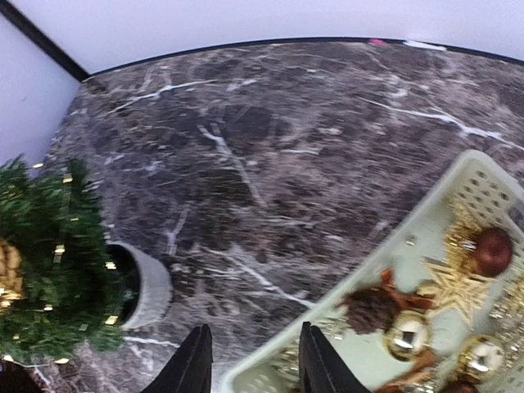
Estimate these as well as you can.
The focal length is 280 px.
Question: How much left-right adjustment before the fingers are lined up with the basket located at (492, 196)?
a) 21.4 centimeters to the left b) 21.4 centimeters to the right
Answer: b

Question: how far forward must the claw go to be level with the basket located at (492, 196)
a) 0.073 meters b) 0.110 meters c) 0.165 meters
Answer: b

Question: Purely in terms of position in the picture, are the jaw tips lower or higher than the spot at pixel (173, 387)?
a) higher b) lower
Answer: a

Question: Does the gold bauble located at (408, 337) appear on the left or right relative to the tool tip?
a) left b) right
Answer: b

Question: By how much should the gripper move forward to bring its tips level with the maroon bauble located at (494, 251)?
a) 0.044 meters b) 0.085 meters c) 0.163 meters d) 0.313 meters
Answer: b

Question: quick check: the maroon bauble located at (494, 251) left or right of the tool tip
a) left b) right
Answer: b

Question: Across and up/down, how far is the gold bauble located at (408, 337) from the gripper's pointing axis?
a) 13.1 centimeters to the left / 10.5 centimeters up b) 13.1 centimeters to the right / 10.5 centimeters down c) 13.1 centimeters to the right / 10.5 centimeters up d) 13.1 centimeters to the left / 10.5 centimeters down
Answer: b

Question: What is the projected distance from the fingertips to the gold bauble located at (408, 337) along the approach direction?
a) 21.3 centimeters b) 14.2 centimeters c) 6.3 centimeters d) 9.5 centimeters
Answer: c

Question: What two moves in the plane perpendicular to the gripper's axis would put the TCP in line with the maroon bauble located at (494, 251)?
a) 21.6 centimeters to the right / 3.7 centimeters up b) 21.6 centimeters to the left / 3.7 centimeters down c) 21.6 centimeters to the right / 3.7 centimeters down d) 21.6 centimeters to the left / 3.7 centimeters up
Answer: c

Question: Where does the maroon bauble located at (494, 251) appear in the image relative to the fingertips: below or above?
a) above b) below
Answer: a

